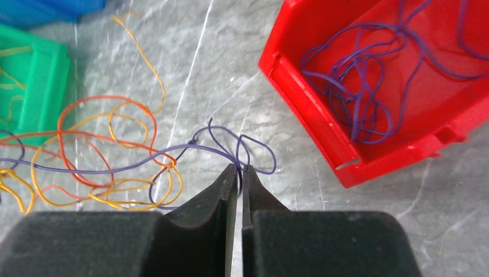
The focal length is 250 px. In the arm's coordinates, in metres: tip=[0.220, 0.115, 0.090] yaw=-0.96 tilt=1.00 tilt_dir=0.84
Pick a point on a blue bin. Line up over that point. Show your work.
Blue bin: at (24, 14)
Going straight down, the gripper lands at: (274, 165)
Offset right in the image ≈ -0.304 m
Offset up in the image ≈ 0.185 m
Image right, in the arm's axes = (cos(yaw), sin(yaw)) = (cos(-0.96), sin(-0.96)) = (0.574, -0.819)
Image up, in the arm's axes = (-sin(yaw), cos(yaw)) = (0.819, 0.574)
Move = offset right · image right + offset up · image up = -0.304 · (0.574, -0.819) + 0.185 · (0.819, 0.574) = (-0.023, 0.355) m
Target = tip + move = (0.220, 0.115) + (-0.023, 0.355) = (0.197, 0.470) m
Distance to move = √((-0.023)² + 0.355²) = 0.356 m
Already lined up (within 0.02 m)? 0.356 ≥ 0.02, so no
